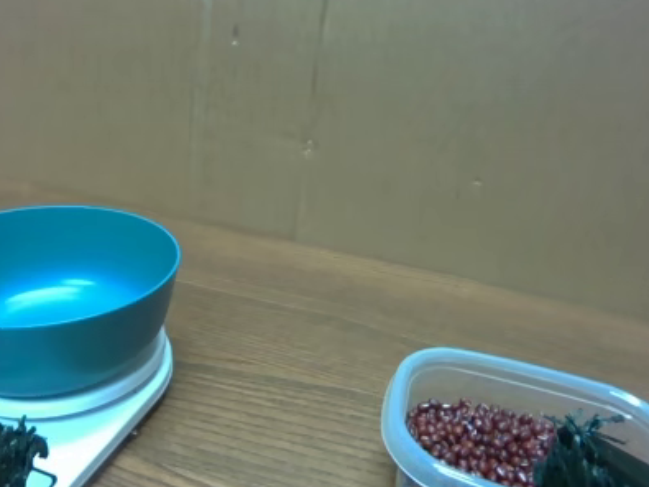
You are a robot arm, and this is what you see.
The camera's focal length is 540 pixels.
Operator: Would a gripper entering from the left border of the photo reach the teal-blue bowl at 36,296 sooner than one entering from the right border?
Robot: Yes
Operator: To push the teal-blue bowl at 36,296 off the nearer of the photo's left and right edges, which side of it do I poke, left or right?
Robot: Right
